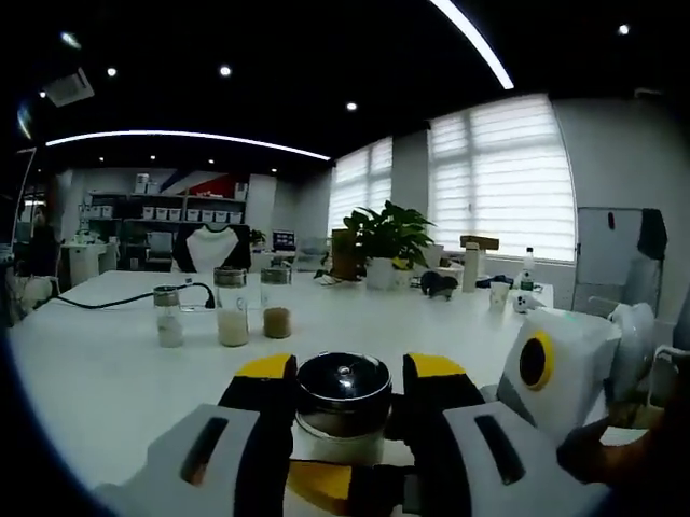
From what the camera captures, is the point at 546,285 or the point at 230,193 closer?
the point at 546,285

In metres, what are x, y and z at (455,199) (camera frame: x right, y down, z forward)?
(1.142, -0.629, 2.273)

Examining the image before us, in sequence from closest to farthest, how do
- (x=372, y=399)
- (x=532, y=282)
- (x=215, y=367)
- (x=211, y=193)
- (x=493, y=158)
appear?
1. (x=372, y=399)
2. (x=215, y=367)
3. (x=532, y=282)
4. (x=493, y=158)
5. (x=211, y=193)

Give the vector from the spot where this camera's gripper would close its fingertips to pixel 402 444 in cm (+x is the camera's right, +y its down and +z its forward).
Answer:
(4.7, 11.4, 2.0)

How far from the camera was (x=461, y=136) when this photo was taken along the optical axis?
84.34 inches

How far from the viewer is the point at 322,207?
4.624 metres

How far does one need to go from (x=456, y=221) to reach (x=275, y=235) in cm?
247.7

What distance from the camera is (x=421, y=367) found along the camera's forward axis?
86 mm

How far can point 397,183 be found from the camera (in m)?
2.947

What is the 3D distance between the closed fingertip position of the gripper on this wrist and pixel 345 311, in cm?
45.3

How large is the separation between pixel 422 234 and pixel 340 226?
3.296 metres

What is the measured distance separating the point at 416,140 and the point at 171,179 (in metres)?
5.084

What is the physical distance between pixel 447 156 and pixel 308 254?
2017 mm

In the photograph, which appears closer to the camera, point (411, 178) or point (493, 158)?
point (493, 158)

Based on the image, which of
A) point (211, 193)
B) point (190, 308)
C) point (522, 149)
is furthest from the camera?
point (211, 193)

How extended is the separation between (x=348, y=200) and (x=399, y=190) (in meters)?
1.219

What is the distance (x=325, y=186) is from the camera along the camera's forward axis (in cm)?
459.0

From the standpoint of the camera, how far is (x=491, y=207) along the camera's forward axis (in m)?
1.936

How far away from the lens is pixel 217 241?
3.499 feet

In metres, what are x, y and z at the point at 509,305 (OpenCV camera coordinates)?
(0.561, 0.174, 0.655)

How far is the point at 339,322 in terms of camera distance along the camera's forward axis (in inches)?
18.96

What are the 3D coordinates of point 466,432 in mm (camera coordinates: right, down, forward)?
(31, 49, 42)

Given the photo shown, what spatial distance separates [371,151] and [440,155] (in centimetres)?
138.8

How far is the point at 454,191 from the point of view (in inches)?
89.90

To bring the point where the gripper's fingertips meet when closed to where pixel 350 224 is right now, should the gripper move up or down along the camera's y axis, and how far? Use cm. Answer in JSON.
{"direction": "up", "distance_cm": 19.2}

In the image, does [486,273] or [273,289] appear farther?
[486,273]

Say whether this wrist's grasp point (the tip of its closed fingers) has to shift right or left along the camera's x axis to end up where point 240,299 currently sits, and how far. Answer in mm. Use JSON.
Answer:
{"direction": "left", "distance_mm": 166}
